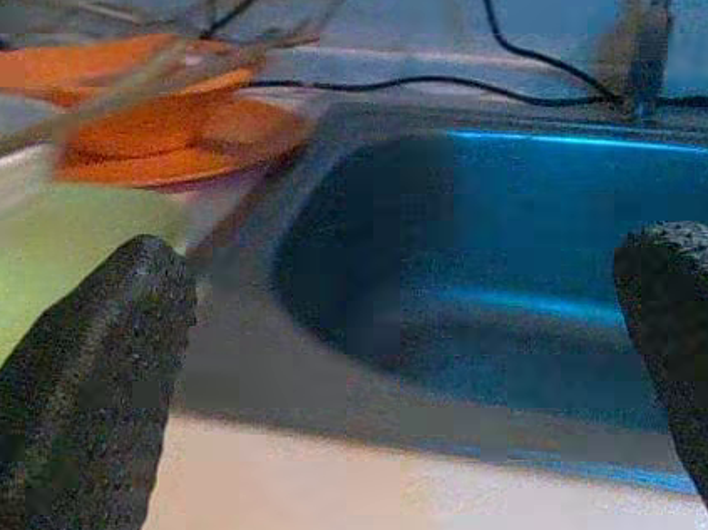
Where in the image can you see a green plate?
(12,306)

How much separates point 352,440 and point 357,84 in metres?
0.455

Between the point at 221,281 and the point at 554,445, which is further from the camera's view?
the point at 221,281

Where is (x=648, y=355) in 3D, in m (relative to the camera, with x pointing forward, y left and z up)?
(0.094, -0.041, -0.012)

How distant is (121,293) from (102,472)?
2.1cm

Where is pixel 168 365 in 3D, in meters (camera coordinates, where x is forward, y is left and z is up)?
(0.093, 0.025, -0.014)

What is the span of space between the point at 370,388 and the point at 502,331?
33.9cm

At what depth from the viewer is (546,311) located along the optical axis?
575 millimetres

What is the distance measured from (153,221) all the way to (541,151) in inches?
12.75

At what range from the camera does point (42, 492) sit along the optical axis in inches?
2.44

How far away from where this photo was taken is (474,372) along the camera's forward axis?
52.4 centimetres

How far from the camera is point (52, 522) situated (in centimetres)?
6.3

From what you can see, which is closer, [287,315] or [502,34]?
[287,315]

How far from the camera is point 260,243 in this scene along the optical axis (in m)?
0.350

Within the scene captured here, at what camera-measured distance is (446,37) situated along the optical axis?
23.34 inches

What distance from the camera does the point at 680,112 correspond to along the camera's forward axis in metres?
0.566

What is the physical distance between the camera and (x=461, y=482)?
0.685 ft

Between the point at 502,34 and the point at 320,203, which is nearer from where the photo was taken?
the point at 320,203
